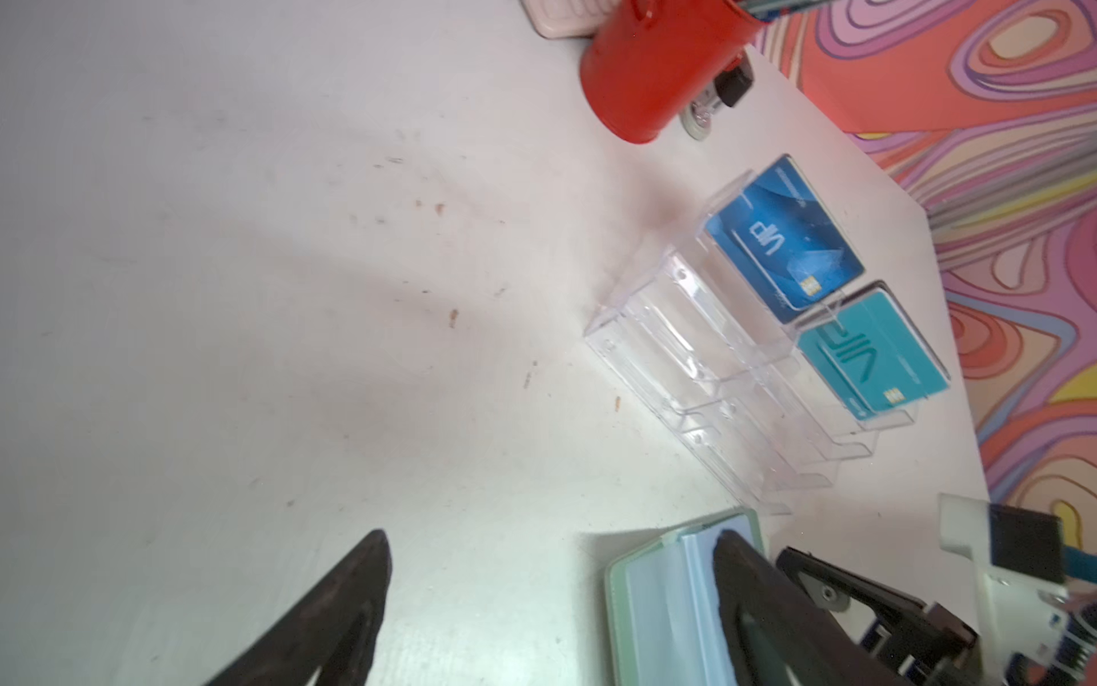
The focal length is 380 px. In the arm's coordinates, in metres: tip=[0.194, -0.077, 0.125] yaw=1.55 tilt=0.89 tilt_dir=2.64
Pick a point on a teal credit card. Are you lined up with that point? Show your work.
Teal credit card: pixel (873, 356)
Where the gripper would land if lowered straight down: (432, 510)
Gap right in the image ≈ 0.255 m
Gap up in the image ≈ 0.082 m
Image right, in the arm's axes = (cos(yaw), sin(yaw)) = (cos(1.55), sin(1.55)) = (0.021, 1.000)
Image up, in the arm's axes = (-sin(yaw), cos(yaw)) = (-1.000, 0.021)
Move = gap right × image right + gap up × image up = 0.255 × (0.021, 1.000) + 0.082 × (-1.000, 0.021) = (-0.077, 0.257) m
Target = tip + move = (0.194, -0.077) + (-0.077, 0.257) = (0.117, 0.180) m
Distance to move = √((-0.077)² + 0.257²) = 0.268 m
Lined up (within 0.02 m)? 0.268 ≥ 0.02, so no
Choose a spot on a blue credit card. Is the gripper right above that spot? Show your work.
Blue credit card: pixel (783, 238)
Where the gripper would land if lowered straight down: (432, 510)
Gap right in the image ≈ 0.177 m
Gap up in the image ≈ 0.144 m
Image right, in the arm's axes = (cos(yaw), sin(yaw)) = (cos(1.55), sin(1.55)) = (0.021, 1.000)
Image up, in the arm's axes = (-sin(yaw), cos(yaw)) = (-1.000, 0.021)
Move = gap right × image right + gap up × image up = 0.177 × (0.021, 1.000) + 0.144 × (-1.000, 0.021) = (-0.140, 0.180) m
Target = tip + move = (0.194, -0.077) + (-0.140, 0.180) = (0.054, 0.103) m
Distance to move = √((-0.140)² + 0.180²) = 0.228 m
Lined up (within 0.02 m)? 0.228 ≥ 0.02, so no
